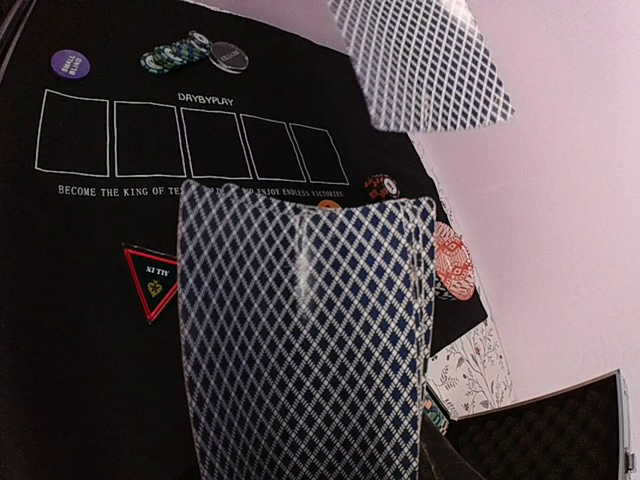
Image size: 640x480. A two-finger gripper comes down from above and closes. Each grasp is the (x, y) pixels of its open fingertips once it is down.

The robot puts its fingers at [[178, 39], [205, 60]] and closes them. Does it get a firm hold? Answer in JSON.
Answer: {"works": true}

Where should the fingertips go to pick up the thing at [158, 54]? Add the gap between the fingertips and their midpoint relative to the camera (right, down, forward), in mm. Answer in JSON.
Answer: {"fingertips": [[167, 41], [201, 66]], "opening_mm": 61, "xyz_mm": [-177, -237, 370]}

